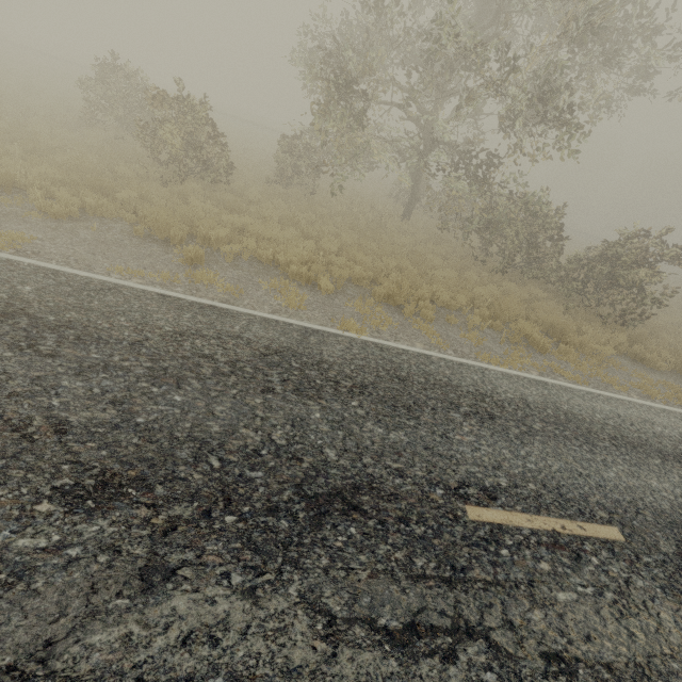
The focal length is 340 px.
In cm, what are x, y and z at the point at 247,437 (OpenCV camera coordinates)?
(-110, 114, 402)

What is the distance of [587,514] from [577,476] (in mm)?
679

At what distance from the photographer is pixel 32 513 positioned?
9.23 ft

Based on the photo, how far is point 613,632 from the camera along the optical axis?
11.0ft

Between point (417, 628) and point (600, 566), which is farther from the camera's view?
point (600, 566)

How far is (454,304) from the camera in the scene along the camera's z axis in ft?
32.2

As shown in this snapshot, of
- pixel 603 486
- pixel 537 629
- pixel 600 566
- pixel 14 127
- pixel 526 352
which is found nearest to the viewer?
pixel 537 629

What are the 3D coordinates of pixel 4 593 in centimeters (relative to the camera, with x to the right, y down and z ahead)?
(-236, 177, 239)

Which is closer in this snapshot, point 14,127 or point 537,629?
point 537,629

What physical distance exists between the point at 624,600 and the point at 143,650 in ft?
15.3

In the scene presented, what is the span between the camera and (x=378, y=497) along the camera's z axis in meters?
3.85

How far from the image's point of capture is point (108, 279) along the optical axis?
608cm

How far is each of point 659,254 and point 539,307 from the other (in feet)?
14.3

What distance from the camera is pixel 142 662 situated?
2309 millimetres

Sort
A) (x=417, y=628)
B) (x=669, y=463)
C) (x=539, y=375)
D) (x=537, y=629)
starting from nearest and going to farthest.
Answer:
1. (x=417, y=628)
2. (x=537, y=629)
3. (x=669, y=463)
4. (x=539, y=375)

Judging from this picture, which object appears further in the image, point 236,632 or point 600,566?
point 600,566

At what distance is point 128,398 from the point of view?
4.00 metres

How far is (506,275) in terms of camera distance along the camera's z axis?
1444 centimetres

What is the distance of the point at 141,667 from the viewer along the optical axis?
229cm

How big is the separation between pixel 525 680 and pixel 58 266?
27.3 ft

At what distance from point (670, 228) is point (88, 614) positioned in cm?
1690

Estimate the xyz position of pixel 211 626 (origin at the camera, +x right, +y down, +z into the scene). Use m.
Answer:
(-0.97, 2.14, 2.56)

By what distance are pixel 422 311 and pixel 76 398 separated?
7392 mm
